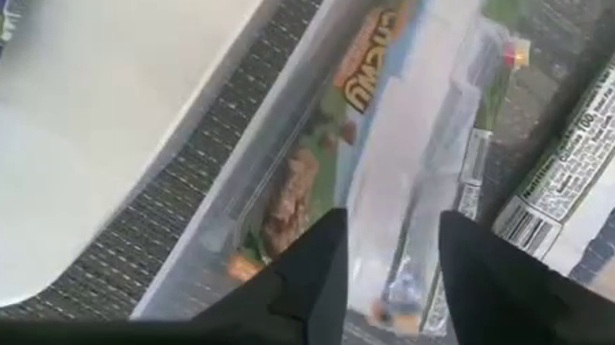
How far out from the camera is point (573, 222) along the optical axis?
157mm

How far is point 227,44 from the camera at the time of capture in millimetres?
162

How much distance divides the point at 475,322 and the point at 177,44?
0.139 metres

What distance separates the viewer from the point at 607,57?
158mm

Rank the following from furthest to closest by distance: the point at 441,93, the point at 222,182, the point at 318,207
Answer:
the point at 222,182
the point at 318,207
the point at 441,93

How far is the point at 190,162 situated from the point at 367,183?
0.264ft

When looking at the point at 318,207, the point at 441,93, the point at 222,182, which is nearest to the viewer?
the point at 441,93

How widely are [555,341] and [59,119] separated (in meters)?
0.179

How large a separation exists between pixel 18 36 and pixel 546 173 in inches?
7.87

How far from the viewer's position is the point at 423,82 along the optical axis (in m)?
0.128

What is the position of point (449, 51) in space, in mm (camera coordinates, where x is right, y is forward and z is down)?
(42, 125, -36)

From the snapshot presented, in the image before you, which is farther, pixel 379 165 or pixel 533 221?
pixel 533 221

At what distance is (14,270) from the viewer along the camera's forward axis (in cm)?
11.4

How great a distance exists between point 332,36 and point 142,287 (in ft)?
0.436

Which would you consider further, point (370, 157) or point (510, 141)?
point (510, 141)

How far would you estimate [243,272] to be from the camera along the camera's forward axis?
0.177 m

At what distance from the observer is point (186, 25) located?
0.164 m

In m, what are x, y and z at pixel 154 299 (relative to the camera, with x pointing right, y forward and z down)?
(-0.065, 0.200, 0.055)

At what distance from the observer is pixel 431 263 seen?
142mm

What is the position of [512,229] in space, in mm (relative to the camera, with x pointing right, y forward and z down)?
(79, 163, 22)

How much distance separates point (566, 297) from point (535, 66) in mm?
130

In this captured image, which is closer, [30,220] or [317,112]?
[30,220]

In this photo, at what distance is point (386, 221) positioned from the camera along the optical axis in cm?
13.7
